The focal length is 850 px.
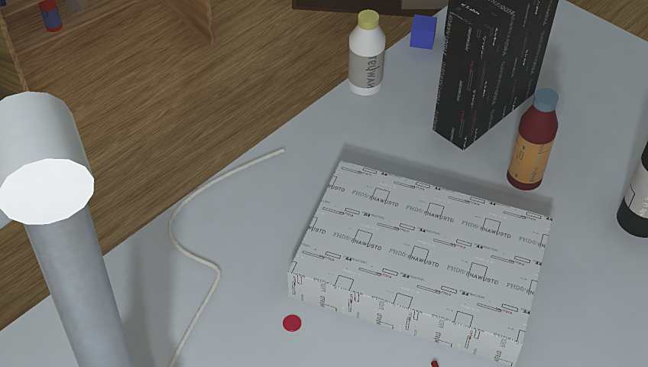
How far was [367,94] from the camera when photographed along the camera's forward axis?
4.232 ft

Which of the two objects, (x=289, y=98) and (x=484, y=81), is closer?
(x=484, y=81)

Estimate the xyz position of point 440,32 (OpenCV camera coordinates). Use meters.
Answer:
(0.191, -0.248, 1.389)

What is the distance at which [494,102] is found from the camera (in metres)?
1.198

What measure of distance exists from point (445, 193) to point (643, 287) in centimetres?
27.4

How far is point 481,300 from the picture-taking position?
38.97 inches

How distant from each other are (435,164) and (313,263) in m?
0.275

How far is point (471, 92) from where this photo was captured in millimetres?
1134

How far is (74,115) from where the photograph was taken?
7.181ft

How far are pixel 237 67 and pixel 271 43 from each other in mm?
136

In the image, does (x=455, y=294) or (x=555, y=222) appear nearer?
(x=455, y=294)

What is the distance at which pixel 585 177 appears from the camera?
1185 mm

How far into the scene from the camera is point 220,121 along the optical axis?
2.175 metres

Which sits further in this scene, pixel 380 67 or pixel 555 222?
pixel 380 67

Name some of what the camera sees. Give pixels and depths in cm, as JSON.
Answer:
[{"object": "box", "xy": [422, 261], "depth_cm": 102.6}, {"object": "coin", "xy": [292, 323], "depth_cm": 103.0}, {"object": "bottle", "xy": [366, 55], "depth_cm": 123.1}]

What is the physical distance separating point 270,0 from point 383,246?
160.2 cm

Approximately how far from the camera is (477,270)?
1017 millimetres

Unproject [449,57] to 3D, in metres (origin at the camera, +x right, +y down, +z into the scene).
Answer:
(0.167, -0.167, 1.127)
